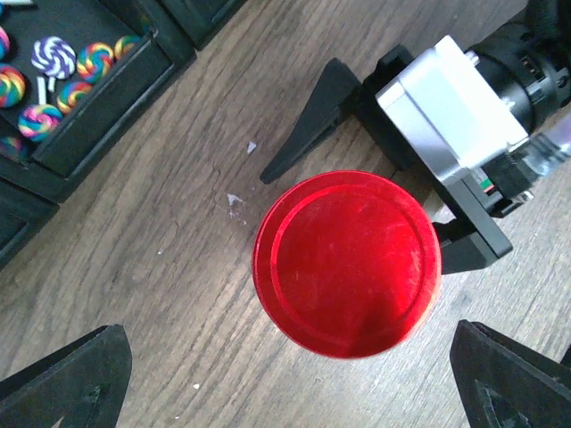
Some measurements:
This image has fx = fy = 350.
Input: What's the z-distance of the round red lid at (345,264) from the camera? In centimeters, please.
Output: ~12.0 cm
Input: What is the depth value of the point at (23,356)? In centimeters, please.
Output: ~22.5 cm
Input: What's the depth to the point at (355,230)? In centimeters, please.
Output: ~12.1 cm
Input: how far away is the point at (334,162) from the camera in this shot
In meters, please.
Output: ~0.241 m
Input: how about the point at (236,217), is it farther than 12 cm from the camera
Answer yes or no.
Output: yes
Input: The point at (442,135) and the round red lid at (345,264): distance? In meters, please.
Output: ~0.053 m
